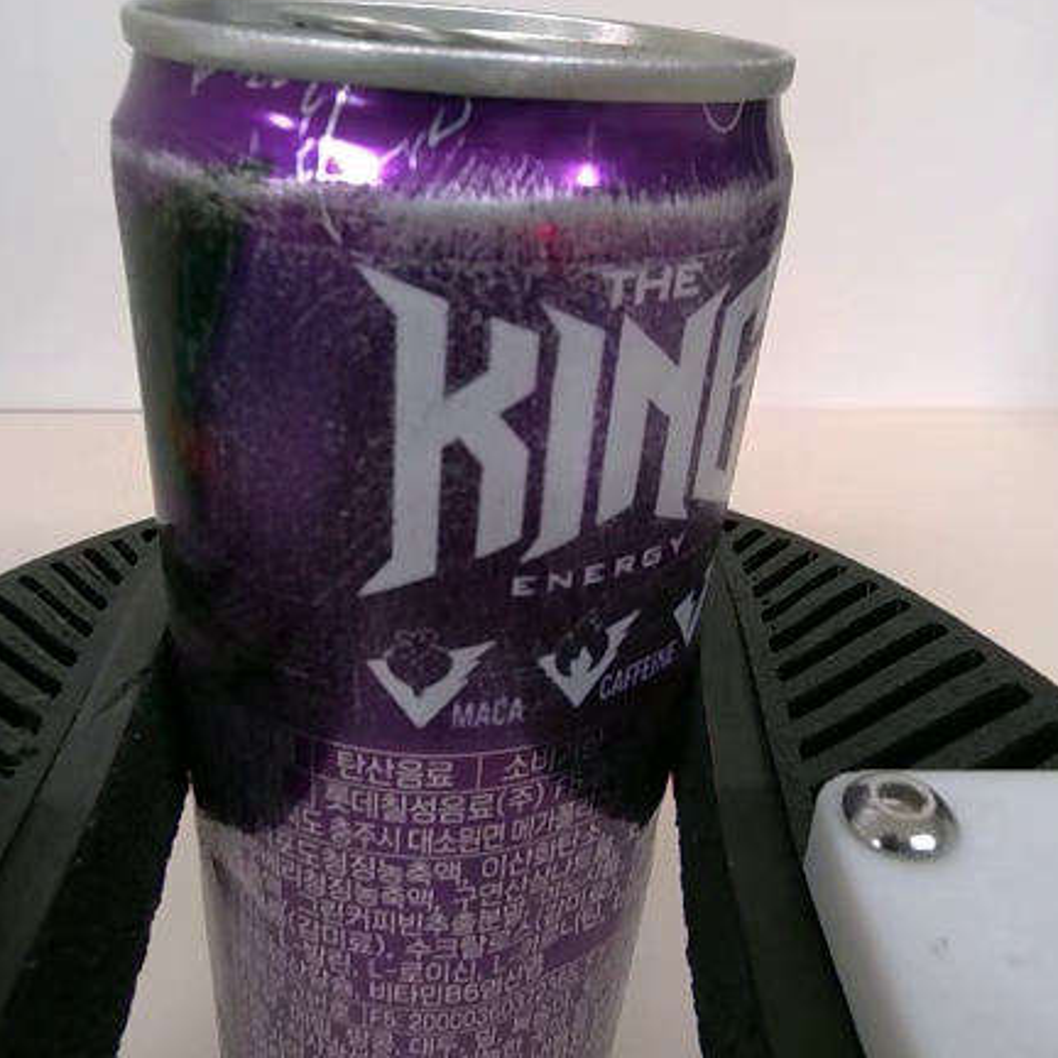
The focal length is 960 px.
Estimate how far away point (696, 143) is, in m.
0.07
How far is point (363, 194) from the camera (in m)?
0.06
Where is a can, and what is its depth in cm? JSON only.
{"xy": [456, 373], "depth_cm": 6.7}
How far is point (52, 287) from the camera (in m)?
0.30
